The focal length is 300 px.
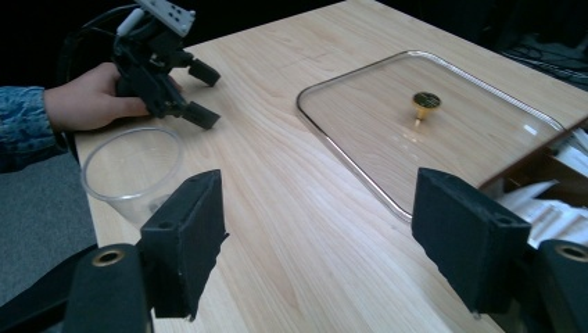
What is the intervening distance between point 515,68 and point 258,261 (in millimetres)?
466

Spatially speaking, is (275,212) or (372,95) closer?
(275,212)

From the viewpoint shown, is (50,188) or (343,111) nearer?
(343,111)

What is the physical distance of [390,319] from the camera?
22.4cm

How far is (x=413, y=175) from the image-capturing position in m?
0.316

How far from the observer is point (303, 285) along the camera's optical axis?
24.4 cm

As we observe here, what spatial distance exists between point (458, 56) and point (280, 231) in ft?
1.340

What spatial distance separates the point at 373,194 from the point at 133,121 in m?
0.312

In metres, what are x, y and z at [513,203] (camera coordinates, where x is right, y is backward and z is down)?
(0.175, -0.238, 0.030)

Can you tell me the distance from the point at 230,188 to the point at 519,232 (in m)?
0.271

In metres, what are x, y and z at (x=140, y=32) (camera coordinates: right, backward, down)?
(-0.154, -0.303, -0.135)

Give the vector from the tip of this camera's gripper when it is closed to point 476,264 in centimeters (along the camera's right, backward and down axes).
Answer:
(3.5, 4.0, 1.7)

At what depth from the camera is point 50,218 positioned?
3.588ft

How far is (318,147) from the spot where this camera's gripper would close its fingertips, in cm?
23.7

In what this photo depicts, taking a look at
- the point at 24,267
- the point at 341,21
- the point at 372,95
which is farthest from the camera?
the point at 24,267

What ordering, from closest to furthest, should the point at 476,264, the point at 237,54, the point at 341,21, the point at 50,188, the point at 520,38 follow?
the point at 476,264 < the point at 237,54 < the point at 341,21 < the point at 50,188 < the point at 520,38

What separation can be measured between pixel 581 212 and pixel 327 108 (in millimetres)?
266

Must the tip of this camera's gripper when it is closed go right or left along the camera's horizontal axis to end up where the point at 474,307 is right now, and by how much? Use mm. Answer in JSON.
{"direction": "right", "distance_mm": 35}

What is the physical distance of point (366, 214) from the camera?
0.285m

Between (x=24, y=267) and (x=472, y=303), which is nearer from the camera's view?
(x=472, y=303)

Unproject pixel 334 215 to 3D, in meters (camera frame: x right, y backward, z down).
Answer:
(0.039, -0.286, 0.047)

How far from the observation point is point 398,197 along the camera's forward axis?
11.71 inches

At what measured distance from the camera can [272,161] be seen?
1.099ft

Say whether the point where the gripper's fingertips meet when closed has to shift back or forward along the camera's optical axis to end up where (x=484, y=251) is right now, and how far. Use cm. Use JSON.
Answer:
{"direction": "back", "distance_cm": 4.3}

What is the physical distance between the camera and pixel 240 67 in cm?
47.0

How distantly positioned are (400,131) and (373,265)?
17.7cm

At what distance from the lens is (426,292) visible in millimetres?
237
